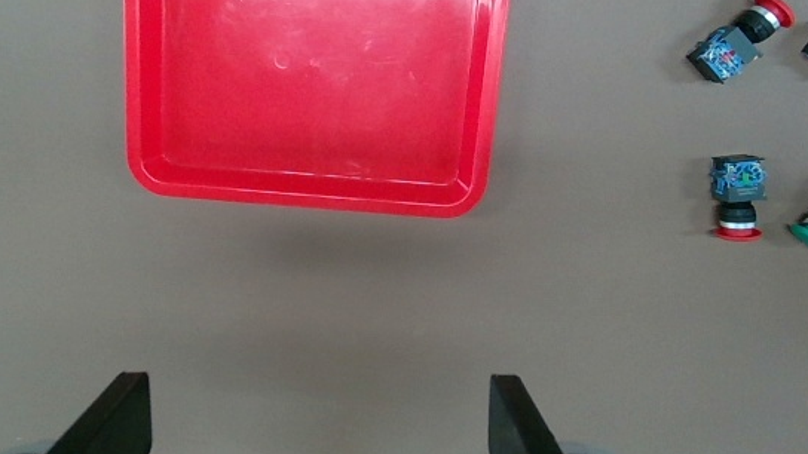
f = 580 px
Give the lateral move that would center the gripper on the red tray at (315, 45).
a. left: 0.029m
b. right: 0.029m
a. left: 0.029m

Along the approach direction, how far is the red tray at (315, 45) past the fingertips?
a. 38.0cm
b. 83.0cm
a. 38.0cm

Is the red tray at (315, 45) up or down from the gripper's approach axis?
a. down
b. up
b. up

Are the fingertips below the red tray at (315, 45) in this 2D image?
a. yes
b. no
a. yes

